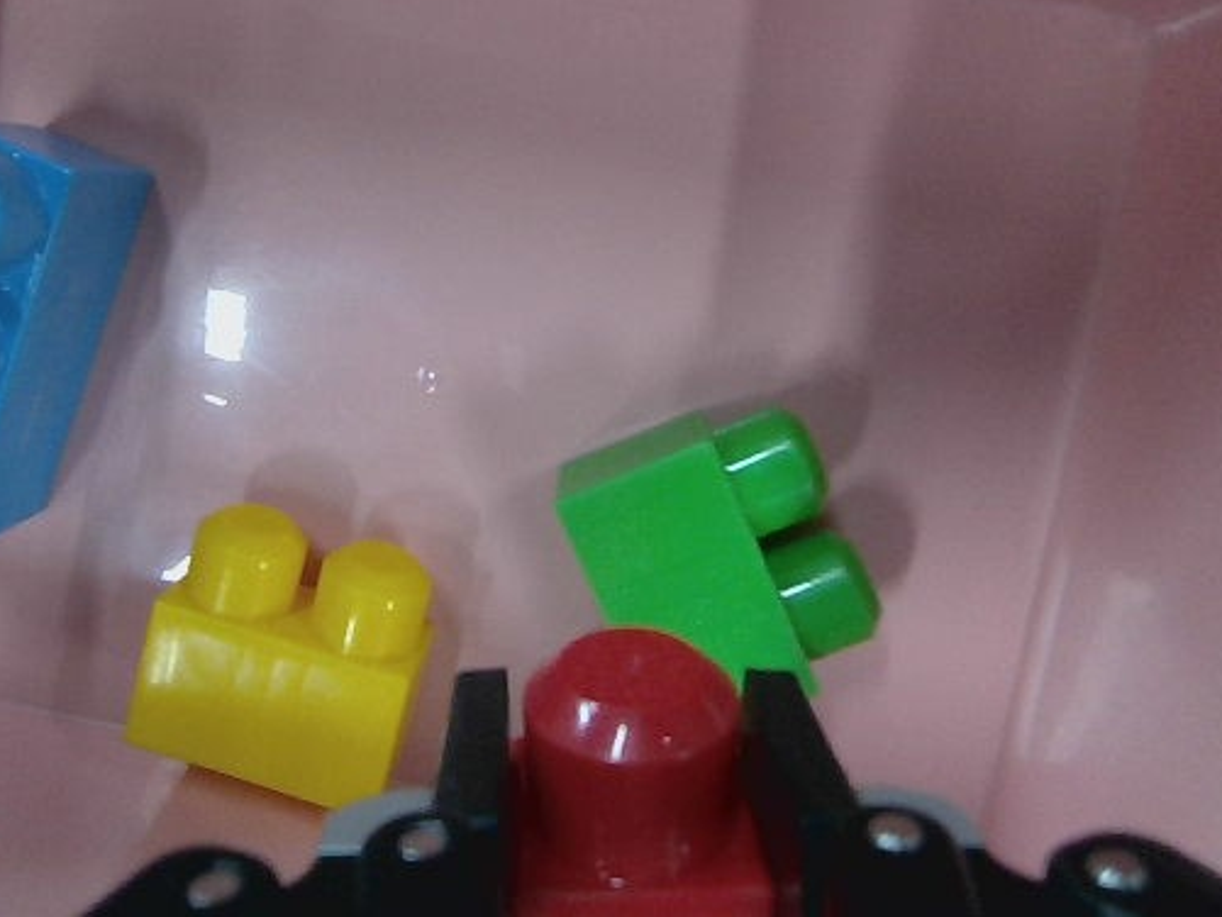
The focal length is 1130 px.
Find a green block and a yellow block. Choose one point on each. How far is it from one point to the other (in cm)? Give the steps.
Green block: pixel (669, 513), depth ≈ 24.8 cm
Yellow block: pixel (274, 684), depth ≈ 26.4 cm
Offset across the image ≈ 10.0 cm
Depth offset = 26.4 − 24.8 = 1.6 cm
Total distance = √(offset across the image² + depth offset²) = √(10.0² + 1.6²) = 10.1 cm
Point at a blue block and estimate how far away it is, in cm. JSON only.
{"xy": [13, 220], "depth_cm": 23.5}
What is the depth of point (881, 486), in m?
0.275
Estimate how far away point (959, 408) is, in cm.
27.1
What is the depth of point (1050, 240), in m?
0.264
